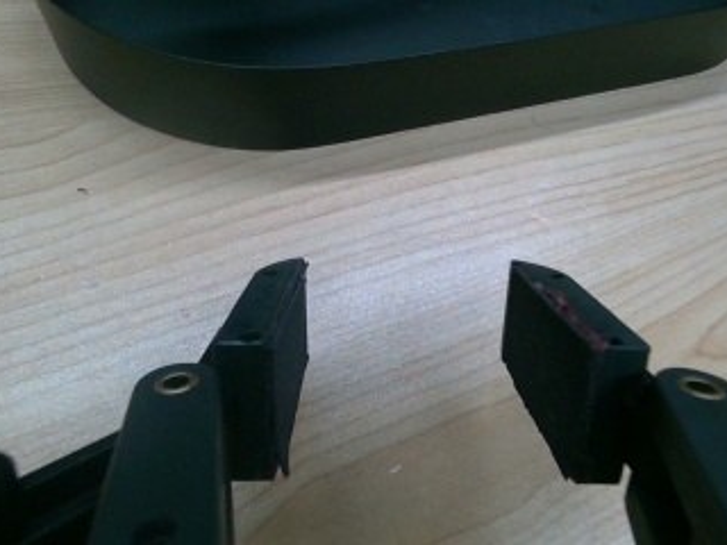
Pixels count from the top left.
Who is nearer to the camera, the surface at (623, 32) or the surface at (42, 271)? The surface at (42, 271), by the look of it.
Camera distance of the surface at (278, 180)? The depth is 5.7 inches.
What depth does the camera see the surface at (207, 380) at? About 2.6 inches from the camera.
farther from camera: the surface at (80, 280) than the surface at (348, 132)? no
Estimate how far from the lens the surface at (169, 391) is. That's 2.6 inches.
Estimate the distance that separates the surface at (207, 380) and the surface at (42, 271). ~3.3 inches
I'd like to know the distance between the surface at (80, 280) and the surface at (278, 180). Somewhere around 2.3 inches.
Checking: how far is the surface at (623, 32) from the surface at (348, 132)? That's roughly 3.7 inches.
